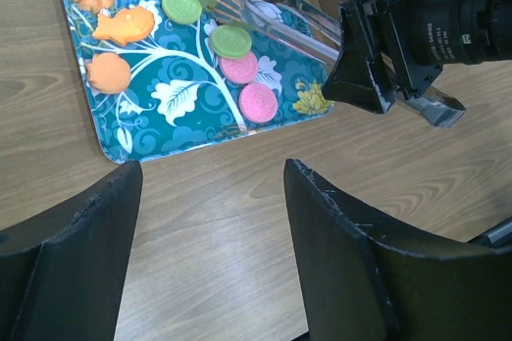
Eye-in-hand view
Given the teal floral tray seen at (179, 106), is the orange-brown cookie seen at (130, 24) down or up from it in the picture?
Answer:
up
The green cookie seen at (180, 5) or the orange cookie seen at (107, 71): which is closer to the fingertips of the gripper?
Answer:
the orange cookie
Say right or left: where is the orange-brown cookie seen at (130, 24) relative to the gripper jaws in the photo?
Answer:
left
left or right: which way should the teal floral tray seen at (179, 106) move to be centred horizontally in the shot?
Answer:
right
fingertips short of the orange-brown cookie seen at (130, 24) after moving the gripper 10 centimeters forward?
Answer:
yes
